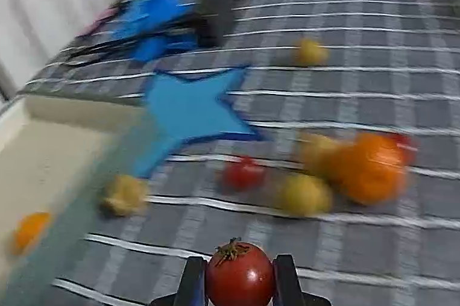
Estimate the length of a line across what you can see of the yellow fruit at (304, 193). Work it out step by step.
Actual size ≈ 2.4 cm
Endpoints: (304, 174), (304, 217)
Size in pixels = 217 - 174 = 43 px
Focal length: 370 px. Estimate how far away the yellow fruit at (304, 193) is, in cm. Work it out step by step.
Distance = focal length * actual size / size in pixels = 370 * 2.4 / 43 = 20.7 cm
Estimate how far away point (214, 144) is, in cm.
27.2
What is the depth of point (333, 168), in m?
0.203
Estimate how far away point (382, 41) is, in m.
0.325
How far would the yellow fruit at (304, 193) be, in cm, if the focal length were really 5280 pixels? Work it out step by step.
Distance = focal length * actual size / size in pixels = 5280 * 2.4 / 43 = 294.7 cm
